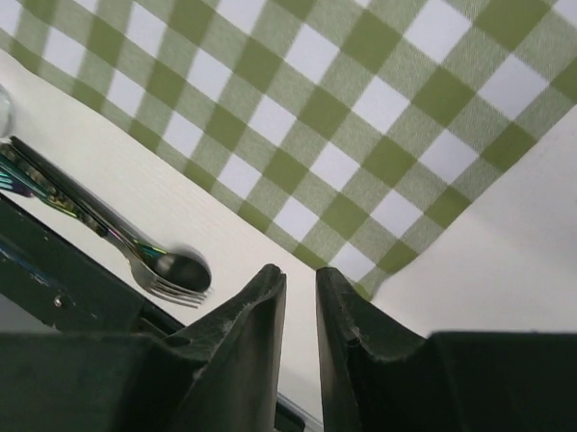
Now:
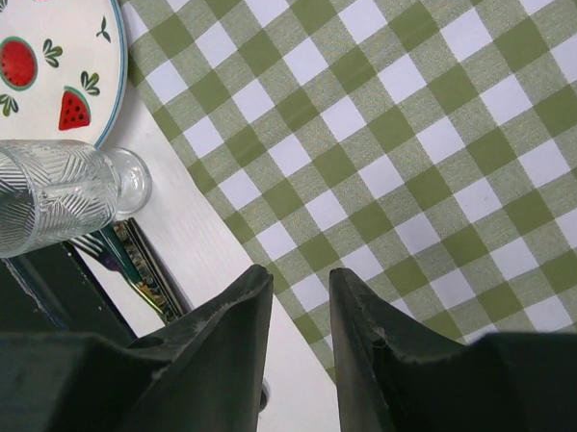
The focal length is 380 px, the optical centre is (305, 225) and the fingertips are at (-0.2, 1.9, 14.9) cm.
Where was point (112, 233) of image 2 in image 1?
[5, 159]
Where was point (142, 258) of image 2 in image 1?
[35, 170]
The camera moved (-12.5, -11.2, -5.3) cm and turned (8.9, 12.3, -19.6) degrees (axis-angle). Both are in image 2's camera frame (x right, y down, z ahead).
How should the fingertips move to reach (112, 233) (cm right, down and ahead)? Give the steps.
Same point in image 1: (5, 159)
Lens distortion: small
Without the rotation = (5, 159) rotated by (-8.9, -12.3, 19.6) degrees = (-98, 82)
Parallax in x = -98 − 112 = -210 px
Pixels from centre = -98 − 305 = -403 px
Depth = (focal length × move right − pixels from centre × move ahead) / parallax = (380 × (-12.5) − (-403) × (-5.3)) / (-210) = (-4750 − 2135.9) / (-210) = -6885.9 / (-210) = 32.8 cm
Right of the camera ≈ -16.9 cm
Down from the camera ≈ 0.7 cm
Offset = (right, down, depth) − fingertips = (-16.9, 0.7, 32.8) − (-0.2, 1.9, 14.9) = (-16.7, -1.2, 17.9) cm
Would the fingertips close on that exact spot? no
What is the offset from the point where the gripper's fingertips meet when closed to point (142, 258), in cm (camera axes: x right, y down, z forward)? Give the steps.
Same point in image 1: (35, 170)
Lens distortion: small
Without the rotation = (35, 170) rotated by (-8.9, -12.3, 19.6) degrees = (-66, 107)
Parallax in x = -66 − 142 = -208 px
Pixels from centre = -66 − 305 = -371 px
Depth = (focal length × move right − pixels from centre × move ahead) / parallax = (380 × (-12.5) − (-371) × (-5.3)) / (-208) = (-4750 − 1966.3) / (-208) = -6716.3 / (-208) = 32.3 cm
Right of the camera = (x − centre x) × depth / focal length = (142 − 305) × 32.3 / 380 = -13.9 cm
Down from the camera = (y − centre y) × depth / focal length = (258 − 225) × 32.3 / 380 = 2.8 cm
Offset = (right, down, depth) − fingertips = (-13.9, 2.8, 32.3) − (-0.2, 1.9, 14.9) = (-13.7, 0.9, 17.4) cm
Would the fingertips close on that exact spot? no
